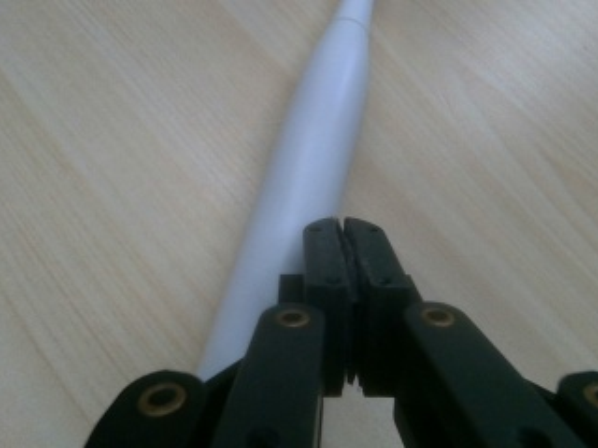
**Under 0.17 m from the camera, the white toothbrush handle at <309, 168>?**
yes

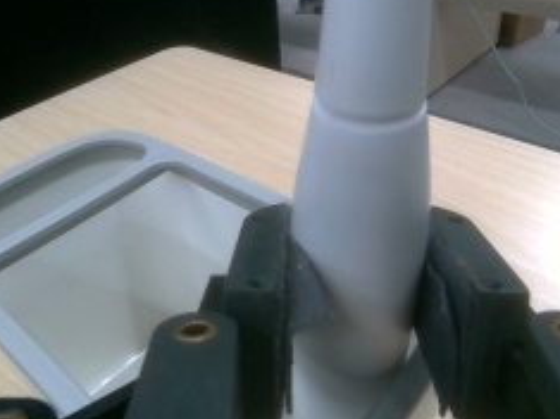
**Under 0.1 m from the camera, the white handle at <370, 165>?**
yes

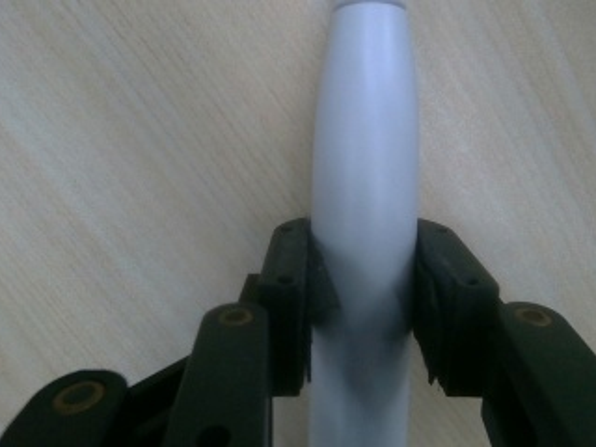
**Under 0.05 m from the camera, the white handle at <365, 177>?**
no

